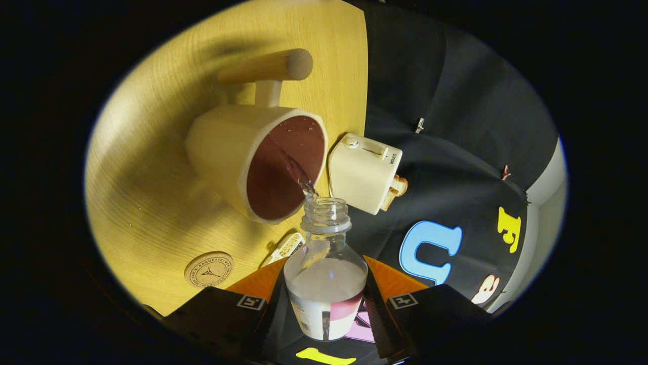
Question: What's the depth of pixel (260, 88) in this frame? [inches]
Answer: around 3 inches

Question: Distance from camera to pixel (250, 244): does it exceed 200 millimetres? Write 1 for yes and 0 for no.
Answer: 1

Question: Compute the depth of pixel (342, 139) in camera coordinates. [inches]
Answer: around 16 inches

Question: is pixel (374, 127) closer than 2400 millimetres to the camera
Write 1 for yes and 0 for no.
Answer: 1

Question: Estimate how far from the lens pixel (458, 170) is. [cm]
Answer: around 77 centimetres

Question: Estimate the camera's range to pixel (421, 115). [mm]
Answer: around 802 millimetres

